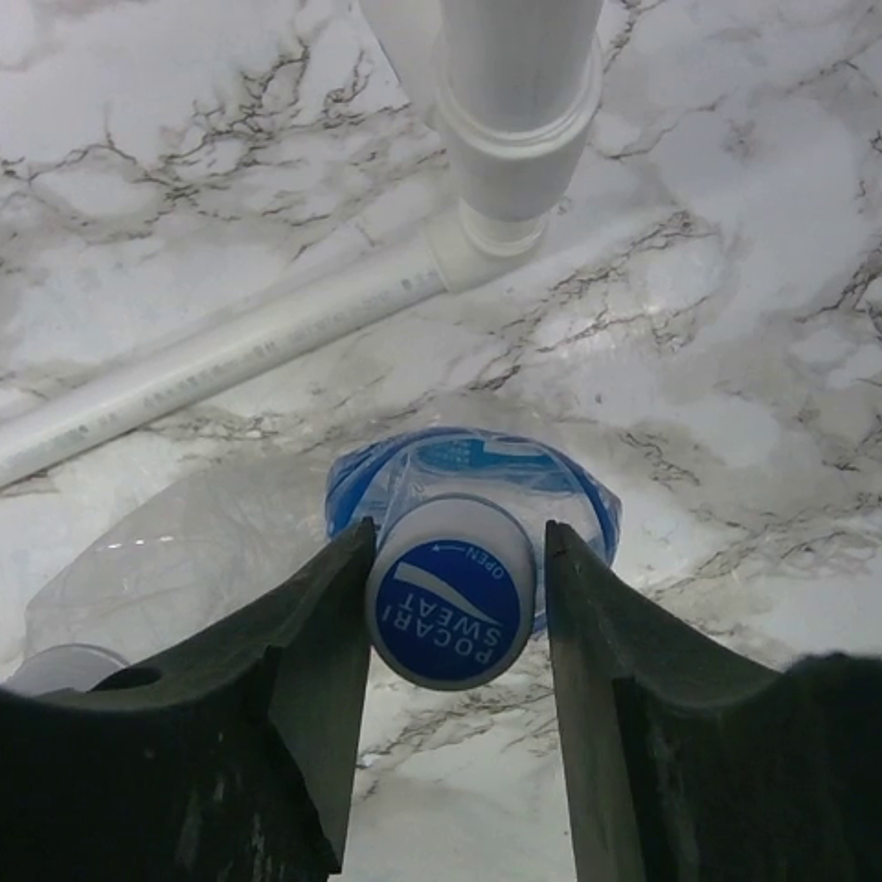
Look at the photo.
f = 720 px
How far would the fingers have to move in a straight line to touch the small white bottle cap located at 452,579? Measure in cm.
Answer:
2.3 cm
